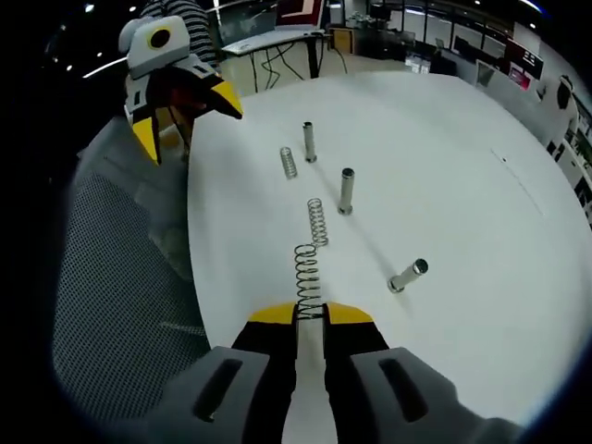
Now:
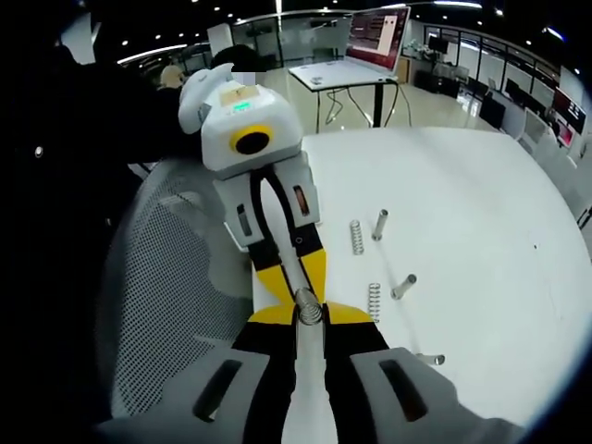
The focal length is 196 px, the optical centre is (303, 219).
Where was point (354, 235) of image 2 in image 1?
[286, 162]
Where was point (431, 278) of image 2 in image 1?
[384, 189]
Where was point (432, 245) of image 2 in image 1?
[378, 159]
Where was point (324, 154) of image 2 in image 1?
[255, 108]
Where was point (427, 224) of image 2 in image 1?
[369, 142]
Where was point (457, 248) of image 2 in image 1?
[409, 159]
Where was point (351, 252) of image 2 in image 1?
[285, 178]
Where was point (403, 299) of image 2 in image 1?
[354, 213]
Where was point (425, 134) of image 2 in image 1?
[362, 78]
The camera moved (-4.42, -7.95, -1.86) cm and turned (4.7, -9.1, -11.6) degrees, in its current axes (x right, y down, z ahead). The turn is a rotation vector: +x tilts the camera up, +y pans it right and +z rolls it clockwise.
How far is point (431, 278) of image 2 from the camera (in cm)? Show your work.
Match in image 1: (384, 189)
Lens distortion: too large to triangulate
Estimated depth ≈ 22.7 cm
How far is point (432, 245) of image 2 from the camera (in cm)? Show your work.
Match in image 1: (378, 159)
Lens distortion: too large to triangulate
Estimated depth ≈ 25.9 cm
